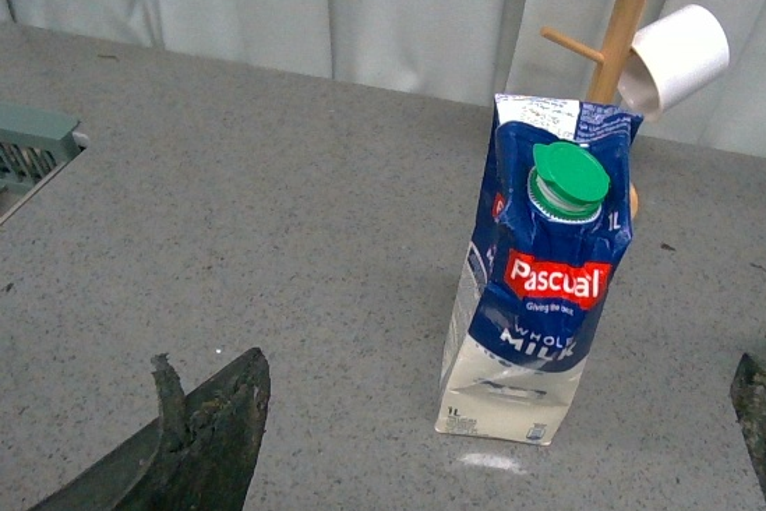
The lateral shift required before the jaws line up with the small white cup seen at (680, 52) is 16.9cm right.
From the viewpoint of this photo, the small white cup seen at (680, 52) is 42.3cm away.
